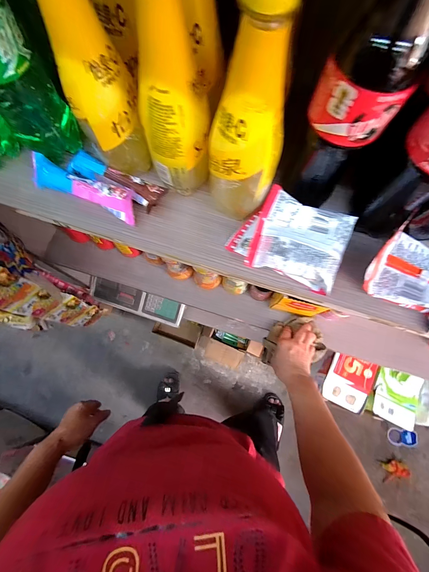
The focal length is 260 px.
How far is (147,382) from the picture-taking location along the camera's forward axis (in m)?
1.291

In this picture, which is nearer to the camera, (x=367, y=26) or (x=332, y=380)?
(x=367, y=26)

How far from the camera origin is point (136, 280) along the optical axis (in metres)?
0.806

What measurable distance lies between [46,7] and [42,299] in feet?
1.759

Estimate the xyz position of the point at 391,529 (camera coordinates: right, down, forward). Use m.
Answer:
(0.170, 0.234, 0.253)

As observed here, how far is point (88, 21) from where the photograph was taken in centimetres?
18.9

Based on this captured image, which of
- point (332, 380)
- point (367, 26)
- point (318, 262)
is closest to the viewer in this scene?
point (367, 26)

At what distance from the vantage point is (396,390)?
2.237ft

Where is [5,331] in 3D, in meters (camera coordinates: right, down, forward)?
(-1.060, 0.232, 1.332)

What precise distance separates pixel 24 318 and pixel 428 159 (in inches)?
30.08

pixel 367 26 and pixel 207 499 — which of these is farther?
pixel 207 499

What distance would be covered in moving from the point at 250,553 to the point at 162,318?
732 mm

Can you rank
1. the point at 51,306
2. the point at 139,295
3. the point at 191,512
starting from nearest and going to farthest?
the point at 191,512
the point at 51,306
the point at 139,295

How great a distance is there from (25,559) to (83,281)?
752 millimetres

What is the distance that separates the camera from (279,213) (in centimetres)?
28.5

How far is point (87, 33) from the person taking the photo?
19.2 centimetres

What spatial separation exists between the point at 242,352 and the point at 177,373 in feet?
1.152

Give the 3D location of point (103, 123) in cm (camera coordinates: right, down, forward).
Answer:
(-10.3, -15.1, 24.5)

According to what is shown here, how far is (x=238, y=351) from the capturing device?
3.660ft

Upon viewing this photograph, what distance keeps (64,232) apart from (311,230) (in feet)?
1.994

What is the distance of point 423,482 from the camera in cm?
109.6

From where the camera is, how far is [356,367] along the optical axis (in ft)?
2.288

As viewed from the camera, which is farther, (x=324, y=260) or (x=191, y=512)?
(x=324, y=260)
